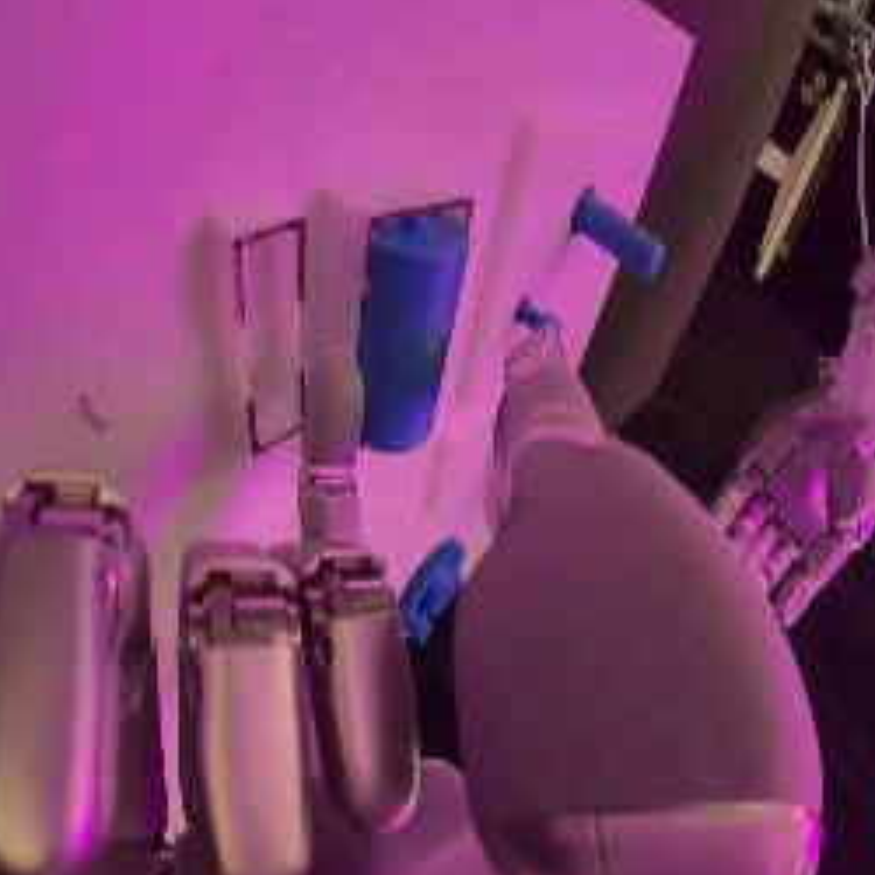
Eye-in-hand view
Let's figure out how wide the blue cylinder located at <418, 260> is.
2.6cm
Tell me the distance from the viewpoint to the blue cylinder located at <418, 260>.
11.8cm
